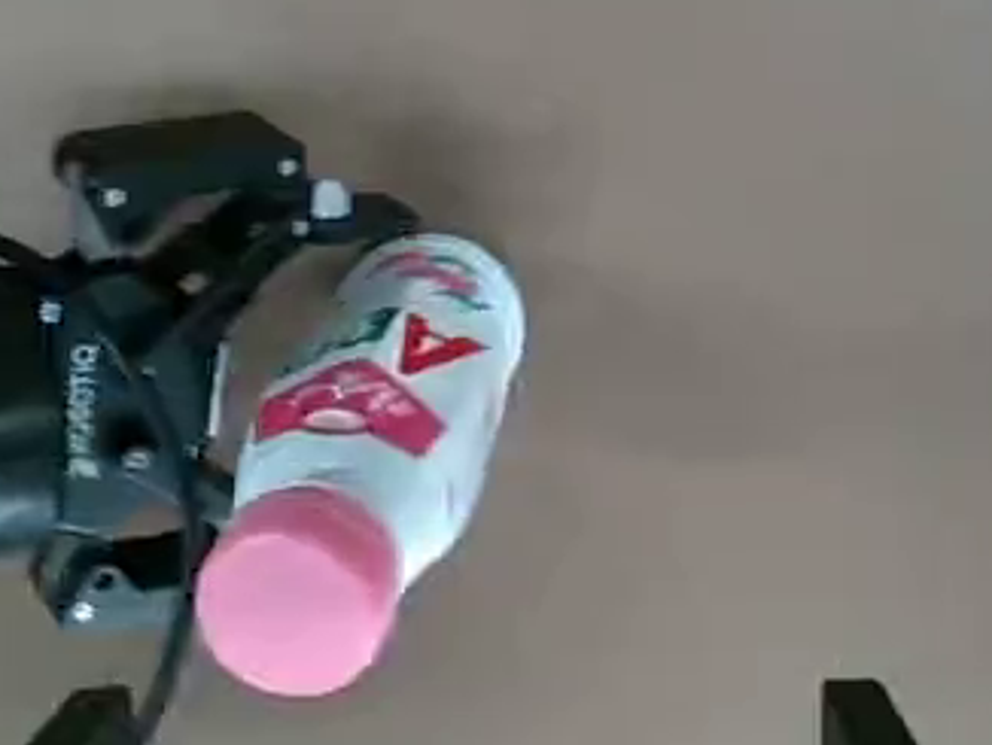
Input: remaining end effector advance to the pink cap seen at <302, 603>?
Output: 3.1in.
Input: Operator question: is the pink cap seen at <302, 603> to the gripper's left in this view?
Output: Yes.
